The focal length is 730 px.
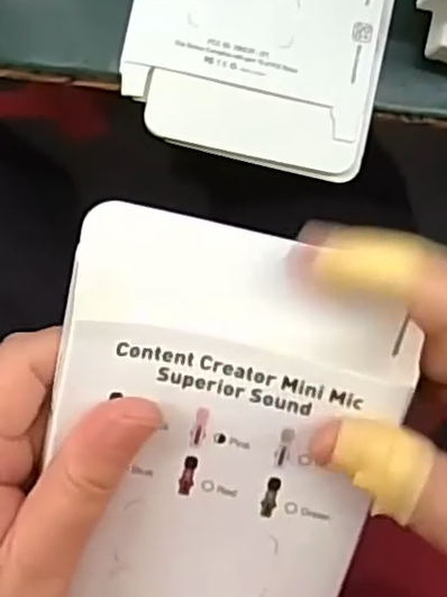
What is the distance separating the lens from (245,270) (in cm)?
22.1

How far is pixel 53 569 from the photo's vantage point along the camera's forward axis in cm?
22.1

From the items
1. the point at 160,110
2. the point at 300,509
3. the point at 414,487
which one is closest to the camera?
the point at 414,487

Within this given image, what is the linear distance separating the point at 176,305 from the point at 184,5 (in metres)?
0.17

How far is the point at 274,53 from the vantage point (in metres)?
0.33

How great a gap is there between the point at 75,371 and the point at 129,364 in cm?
1.6

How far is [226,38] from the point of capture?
0.33 metres

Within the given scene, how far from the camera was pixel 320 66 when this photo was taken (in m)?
0.34

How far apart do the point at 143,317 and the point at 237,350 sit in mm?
30

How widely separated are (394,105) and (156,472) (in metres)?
0.21

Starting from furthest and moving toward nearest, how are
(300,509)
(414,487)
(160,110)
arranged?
(160,110) > (300,509) > (414,487)

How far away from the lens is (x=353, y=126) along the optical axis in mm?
339

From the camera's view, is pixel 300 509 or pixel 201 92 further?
pixel 201 92

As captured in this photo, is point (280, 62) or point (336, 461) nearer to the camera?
point (336, 461)

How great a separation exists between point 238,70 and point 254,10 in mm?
30

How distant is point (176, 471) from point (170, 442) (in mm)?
11

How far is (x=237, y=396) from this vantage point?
22.5 centimetres

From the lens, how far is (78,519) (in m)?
0.22

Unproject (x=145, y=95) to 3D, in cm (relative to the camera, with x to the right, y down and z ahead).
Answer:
(-3.6, -9.4, 32.9)

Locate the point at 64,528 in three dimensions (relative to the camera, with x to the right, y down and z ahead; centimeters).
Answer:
(-4.6, 6.6, 21.9)

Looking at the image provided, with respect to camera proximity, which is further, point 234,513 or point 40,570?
point 234,513

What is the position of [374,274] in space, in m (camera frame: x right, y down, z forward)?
(0.039, -0.006, 0.191)

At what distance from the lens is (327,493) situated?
23.6cm
